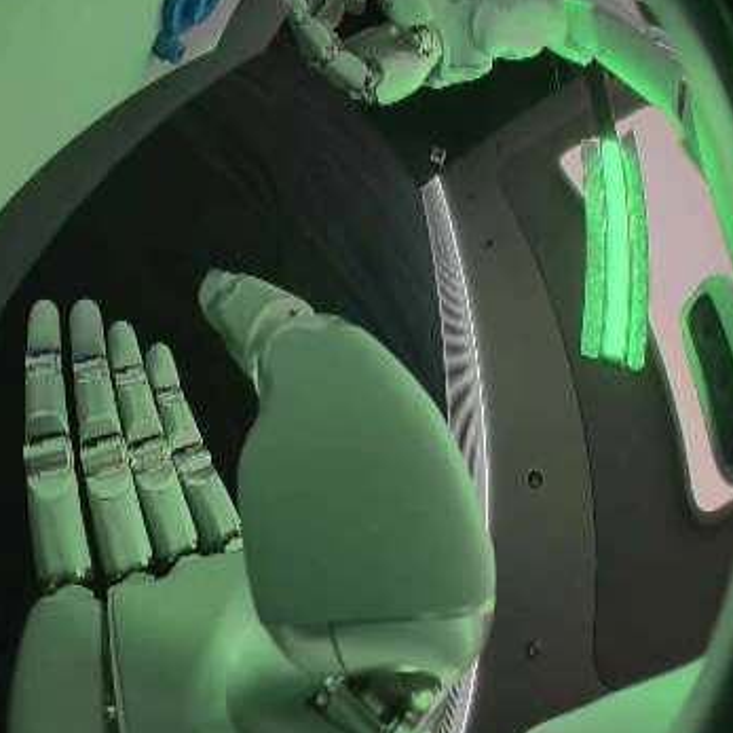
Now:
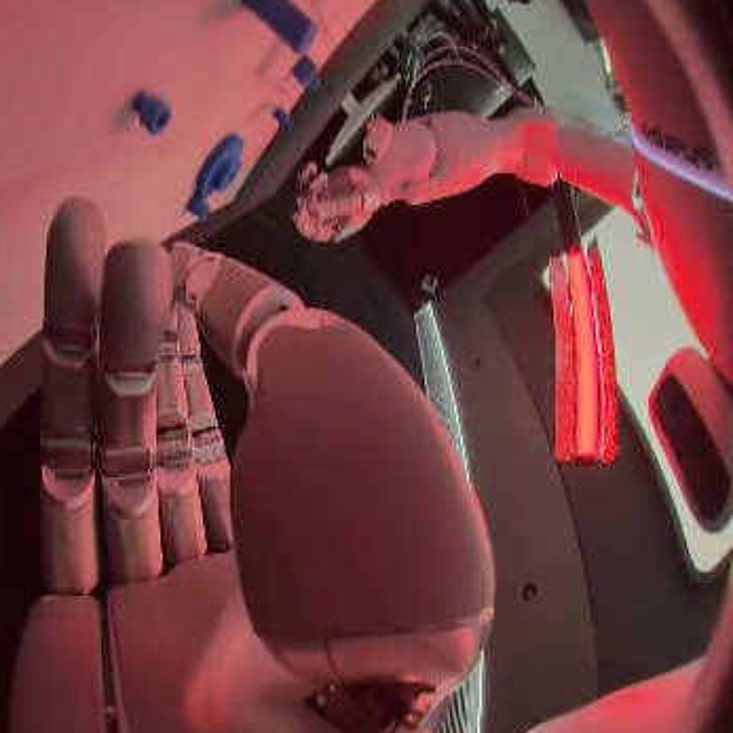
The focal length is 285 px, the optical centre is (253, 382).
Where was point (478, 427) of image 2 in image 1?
[488, 309]
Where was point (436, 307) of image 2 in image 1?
[445, 180]
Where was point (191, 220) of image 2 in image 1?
[162, 70]
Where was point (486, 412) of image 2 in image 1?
[498, 295]
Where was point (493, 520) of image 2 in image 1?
[501, 406]
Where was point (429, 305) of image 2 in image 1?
[438, 178]
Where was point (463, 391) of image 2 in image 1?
[474, 270]
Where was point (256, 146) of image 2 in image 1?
out of view
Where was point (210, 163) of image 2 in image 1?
out of view
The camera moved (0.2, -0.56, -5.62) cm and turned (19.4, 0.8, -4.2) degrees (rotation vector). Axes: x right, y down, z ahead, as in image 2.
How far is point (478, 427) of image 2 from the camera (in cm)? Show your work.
Same point in image 1: (488, 309)
Lens distortion: too large to triangulate
Depth by eye ≈ 161.2 cm
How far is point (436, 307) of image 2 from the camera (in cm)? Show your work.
Same point in image 1: (445, 180)
Lens distortion: too large to triangulate
Depth by eye ≈ 263.4 cm
